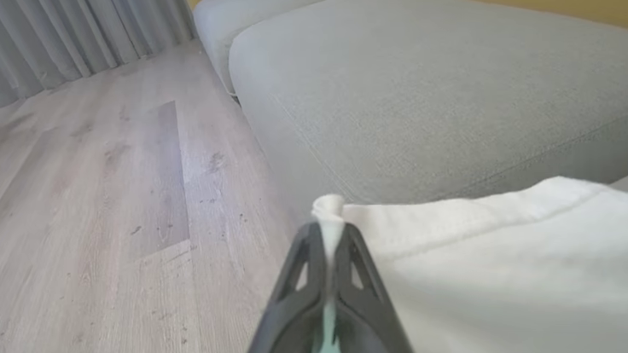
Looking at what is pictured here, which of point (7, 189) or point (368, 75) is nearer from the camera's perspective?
point (368, 75)

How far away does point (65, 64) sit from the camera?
304.4cm

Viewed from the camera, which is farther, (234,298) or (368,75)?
(234,298)

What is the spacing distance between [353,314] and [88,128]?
228.2cm

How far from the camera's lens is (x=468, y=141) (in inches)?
18.34

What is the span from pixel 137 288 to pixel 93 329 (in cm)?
12.2

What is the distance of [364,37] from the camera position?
83.8cm

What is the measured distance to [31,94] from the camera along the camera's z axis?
3045 millimetres

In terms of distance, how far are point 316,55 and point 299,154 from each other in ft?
0.95

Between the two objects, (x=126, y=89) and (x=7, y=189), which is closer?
(x=7, y=189)

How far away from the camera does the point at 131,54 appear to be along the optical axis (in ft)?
10.29

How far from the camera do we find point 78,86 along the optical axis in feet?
9.55

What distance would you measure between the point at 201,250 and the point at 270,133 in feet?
1.28

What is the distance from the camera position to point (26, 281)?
1.09 m

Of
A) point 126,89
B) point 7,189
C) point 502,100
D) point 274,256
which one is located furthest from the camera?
point 126,89

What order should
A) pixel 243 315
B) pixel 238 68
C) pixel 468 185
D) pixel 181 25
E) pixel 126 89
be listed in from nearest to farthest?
pixel 468 185 → pixel 243 315 → pixel 238 68 → pixel 126 89 → pixel 181 25

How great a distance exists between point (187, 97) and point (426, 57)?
1.63 metres

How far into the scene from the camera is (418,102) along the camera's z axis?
1.804ft

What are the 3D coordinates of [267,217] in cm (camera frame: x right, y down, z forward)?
(-11.7, 10.5, 105.8)

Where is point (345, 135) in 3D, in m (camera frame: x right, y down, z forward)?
(0.041, -0.053, 0.558)

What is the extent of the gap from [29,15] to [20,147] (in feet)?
4.16

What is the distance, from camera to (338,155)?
537 mm

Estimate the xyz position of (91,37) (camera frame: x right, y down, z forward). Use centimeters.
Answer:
(-156.9, -97.9, 302.7)
